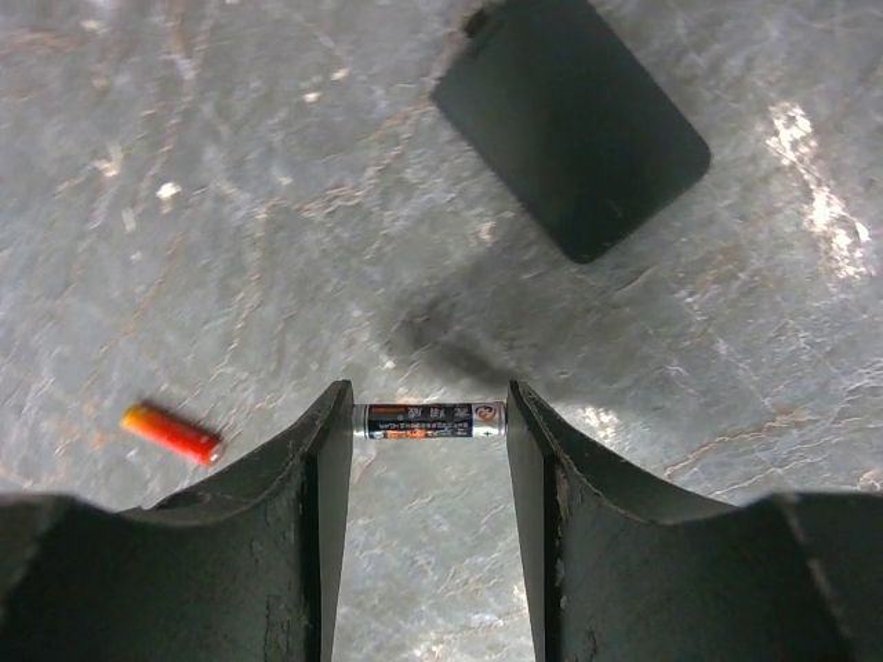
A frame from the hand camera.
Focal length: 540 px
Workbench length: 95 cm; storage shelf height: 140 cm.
Depth reading at the gripped battery at pixel (431, 421)? Measure in centimetres.
Roughly 14.9 cm from the viewpoint.
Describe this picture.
A gripper with two dark fingers holds a small battery above a mottled grey surface, where a red and orange battery and a flat black object are lying.
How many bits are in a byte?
Eight bits
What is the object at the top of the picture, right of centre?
It is a flat, black, rectangular object with rounded corners.
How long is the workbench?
The workbench is 95 cm long.
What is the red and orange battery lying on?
A grey, stone-like surface
